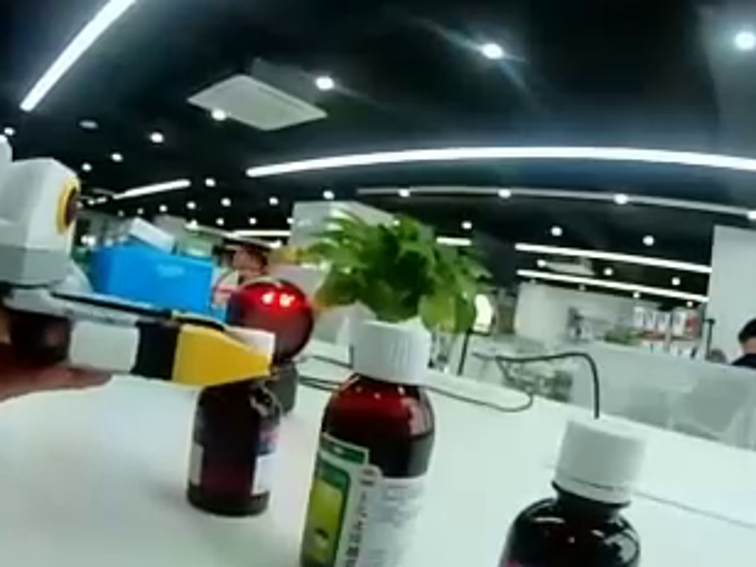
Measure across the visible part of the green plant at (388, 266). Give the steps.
Real size ≈ 32.6 cm
Opposite edges: (312, 247), (478, 290)
Apparent size = √((478 - 312)² + (290 - 247)²) = 171 px
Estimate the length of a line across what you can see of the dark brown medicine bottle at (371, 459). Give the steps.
Real size ≈ 4.3 cm
Opposite edges: (320, 450), (426, 469)
Apparent size = √((426 - 320)² + (469 - 450)²) = 108 px
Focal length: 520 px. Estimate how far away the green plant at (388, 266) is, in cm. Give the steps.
Depth = focal length · real size / apparent size = 520 · 32.6 / 171 = 99.1 cm
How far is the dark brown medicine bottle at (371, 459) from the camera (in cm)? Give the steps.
Depth = focal length · real size / apparent size = 520 · 4.3 / 108 = 20.7 cm
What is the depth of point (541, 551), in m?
0.14
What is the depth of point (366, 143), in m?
4.60
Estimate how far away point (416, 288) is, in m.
0.92
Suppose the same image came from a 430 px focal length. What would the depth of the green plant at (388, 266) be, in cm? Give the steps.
Depth = focal length · real size / apparent size = 430 · 32.6 / 171 = 82.0 cm
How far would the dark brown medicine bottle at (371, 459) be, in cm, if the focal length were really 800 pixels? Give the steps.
Depth = focal length · real size / apparent size = 800 · 4.3 / 108 = 31.9 cm
